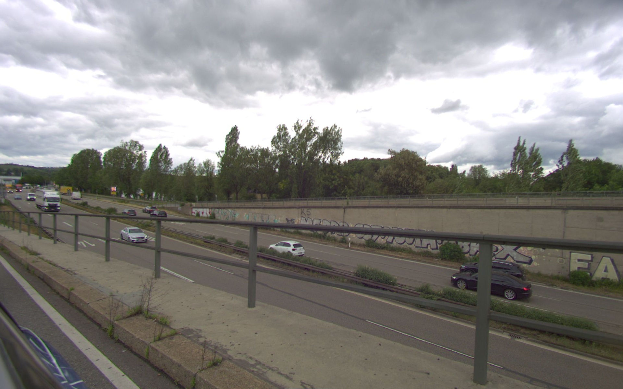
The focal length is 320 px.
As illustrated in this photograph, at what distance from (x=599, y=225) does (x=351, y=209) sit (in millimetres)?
22855

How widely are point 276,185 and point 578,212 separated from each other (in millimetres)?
58353

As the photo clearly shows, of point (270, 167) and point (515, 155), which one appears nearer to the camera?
point (515, 155)

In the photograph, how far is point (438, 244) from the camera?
108ft

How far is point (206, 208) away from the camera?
64033mm

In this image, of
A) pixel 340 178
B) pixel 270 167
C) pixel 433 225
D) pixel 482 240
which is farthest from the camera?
pixel 270 167

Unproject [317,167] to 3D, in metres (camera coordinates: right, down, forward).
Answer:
(2.13, -4.99, 63.69)

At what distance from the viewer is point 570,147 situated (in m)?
35.7

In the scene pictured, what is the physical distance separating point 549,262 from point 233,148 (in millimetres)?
60181

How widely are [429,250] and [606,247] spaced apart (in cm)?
1361

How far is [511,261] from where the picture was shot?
94.4 ft

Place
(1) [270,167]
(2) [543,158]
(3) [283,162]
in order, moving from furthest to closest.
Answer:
1. (1) [270,167]
2. (3) [283,162]
3. (2) [543,158]

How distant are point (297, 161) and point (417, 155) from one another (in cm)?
2299

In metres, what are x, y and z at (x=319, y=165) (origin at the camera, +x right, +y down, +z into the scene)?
(2.42, -5.31, 62.94)

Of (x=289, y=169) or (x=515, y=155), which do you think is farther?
(x=289, y=169)

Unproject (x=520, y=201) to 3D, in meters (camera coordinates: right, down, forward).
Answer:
(22.32, 0.84, 33.79)

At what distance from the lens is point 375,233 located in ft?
125

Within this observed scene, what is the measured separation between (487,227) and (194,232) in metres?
36.9

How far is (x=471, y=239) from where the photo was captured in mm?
30991

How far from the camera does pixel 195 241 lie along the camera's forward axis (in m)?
36.9

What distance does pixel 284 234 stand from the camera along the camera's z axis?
154 feet

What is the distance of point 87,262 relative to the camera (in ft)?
23.0

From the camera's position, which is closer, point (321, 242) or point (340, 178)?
point (321, 242)
